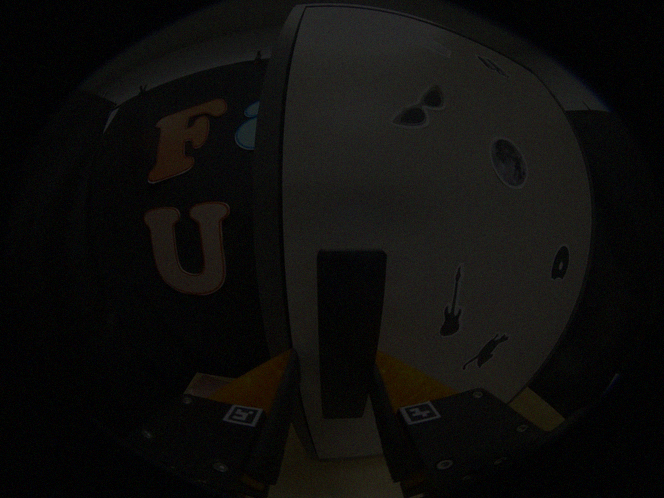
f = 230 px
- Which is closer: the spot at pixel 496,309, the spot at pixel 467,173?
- The spot at pixel 467,173.
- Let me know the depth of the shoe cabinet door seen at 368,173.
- 0.119 meters.
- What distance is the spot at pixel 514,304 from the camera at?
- 0.140 meters.
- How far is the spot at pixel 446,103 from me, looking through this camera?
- 0.109 meters.
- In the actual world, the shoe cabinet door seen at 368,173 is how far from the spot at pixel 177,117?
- 0.782 meters.
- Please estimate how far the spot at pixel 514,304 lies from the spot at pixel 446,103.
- 0.188 meters.
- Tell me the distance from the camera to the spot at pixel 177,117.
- 0.480 meters.
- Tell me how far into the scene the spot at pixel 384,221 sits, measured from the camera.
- 0.124 meters.
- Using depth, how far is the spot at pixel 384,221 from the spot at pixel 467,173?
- 0.069 meters.
